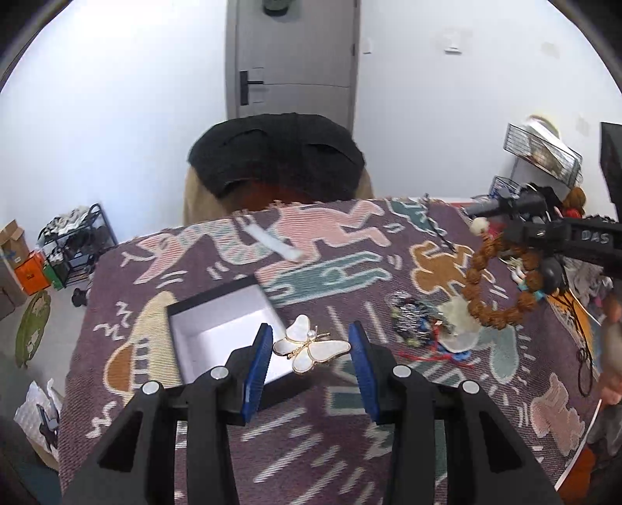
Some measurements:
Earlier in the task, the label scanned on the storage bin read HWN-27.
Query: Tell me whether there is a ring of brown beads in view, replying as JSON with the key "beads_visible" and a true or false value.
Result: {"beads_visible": true}
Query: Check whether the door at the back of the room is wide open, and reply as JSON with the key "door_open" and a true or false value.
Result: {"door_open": false}
Query: Tell me which of the black-draped chair near x=276, y=151 and the white mother-of-pearl butterfly brooch near x=301, y=334 is more distant from the lens. Format: JSON
Result: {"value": "black-draped chair"}
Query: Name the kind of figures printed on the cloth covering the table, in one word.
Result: Dinosaurs
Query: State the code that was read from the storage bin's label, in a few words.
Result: The code was HWN-27
